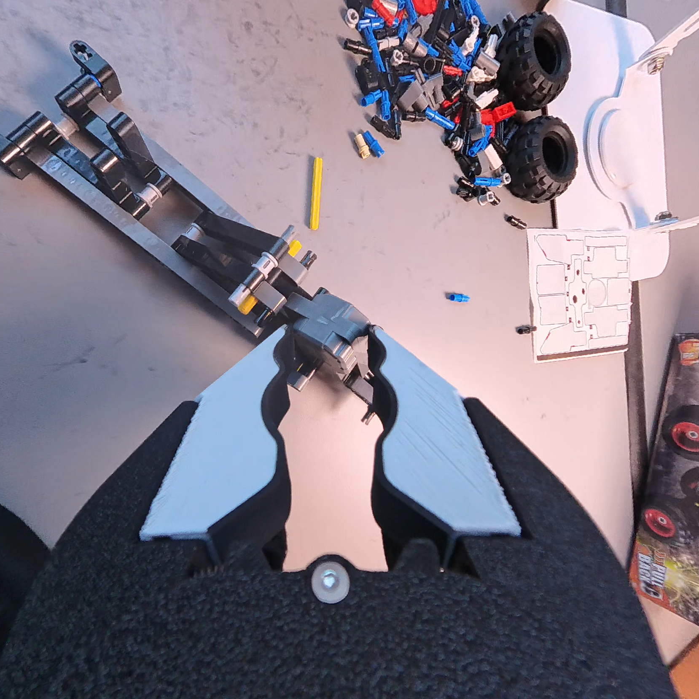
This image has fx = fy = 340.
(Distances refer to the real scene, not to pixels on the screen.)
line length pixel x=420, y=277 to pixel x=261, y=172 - 115 mm
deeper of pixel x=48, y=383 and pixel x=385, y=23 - Pixel x=385, y=23
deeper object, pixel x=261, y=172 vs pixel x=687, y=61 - Pixel x=687, y=61
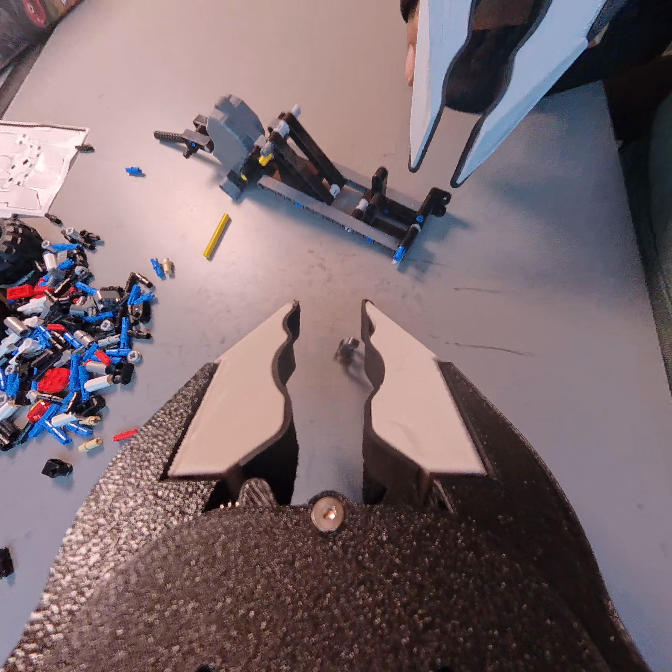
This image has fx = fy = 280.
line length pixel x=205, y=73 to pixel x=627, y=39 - 352 mm
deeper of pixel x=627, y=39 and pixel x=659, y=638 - Pixel x=627, y=39
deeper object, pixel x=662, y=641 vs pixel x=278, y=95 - Pixel x=278, y=95
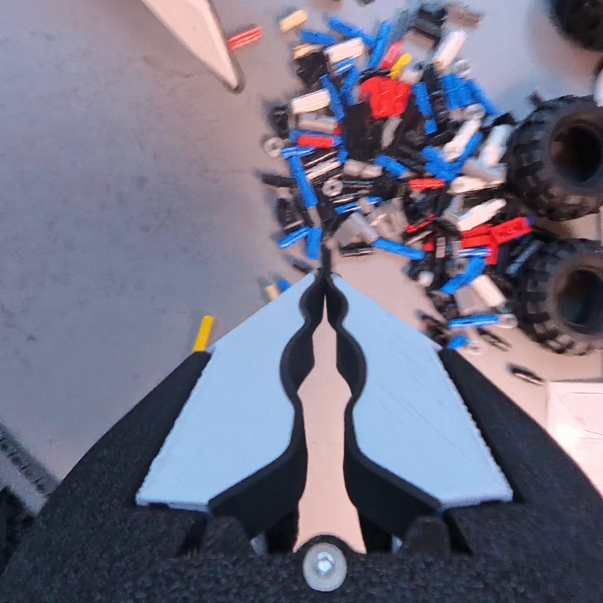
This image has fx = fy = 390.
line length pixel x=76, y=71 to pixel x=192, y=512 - 206 mm
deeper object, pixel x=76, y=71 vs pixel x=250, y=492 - Pixel x=76, y=71
